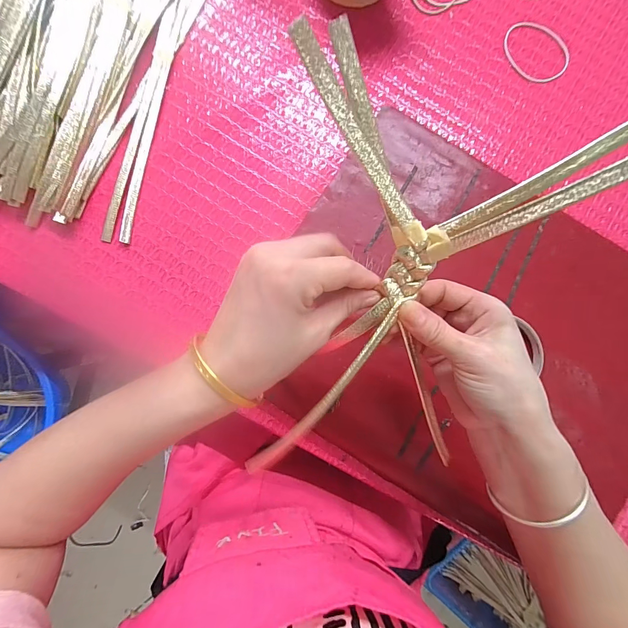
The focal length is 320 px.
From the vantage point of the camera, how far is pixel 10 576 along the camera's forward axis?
0.178 meters

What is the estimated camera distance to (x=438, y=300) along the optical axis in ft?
0.666

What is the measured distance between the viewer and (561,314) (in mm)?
311

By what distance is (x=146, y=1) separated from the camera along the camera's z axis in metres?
0.327

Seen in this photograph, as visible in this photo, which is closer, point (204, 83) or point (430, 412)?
point (430, 412)

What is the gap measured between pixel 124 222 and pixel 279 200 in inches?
6.14

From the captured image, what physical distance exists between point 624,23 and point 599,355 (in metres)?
0.372

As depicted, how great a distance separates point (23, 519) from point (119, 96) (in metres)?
0.365

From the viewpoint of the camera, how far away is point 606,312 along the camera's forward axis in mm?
311

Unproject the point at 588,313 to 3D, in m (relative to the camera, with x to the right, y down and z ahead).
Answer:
(0.265, -0.001, 0.312)

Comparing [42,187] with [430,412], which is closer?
[430,412]

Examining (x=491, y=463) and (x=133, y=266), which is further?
(x=133, y=266)

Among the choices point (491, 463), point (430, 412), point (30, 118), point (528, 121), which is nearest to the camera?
point (491, 463)

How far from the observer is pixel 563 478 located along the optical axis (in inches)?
7.42

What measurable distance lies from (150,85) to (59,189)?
0.459 ft

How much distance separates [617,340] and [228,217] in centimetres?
39.8

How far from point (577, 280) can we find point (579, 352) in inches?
2.80

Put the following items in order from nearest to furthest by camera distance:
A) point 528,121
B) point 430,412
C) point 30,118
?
point 430,412 → point 30,118 → point 528,121

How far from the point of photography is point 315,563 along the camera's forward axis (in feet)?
0.711

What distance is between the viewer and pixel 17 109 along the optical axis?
11.86 inches

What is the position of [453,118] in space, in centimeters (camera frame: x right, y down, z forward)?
(14.8, -20.7, 34.3)

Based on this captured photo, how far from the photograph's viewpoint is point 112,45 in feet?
1.043

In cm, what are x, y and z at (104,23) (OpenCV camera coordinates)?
(-20.4, -28.2, 31.4)
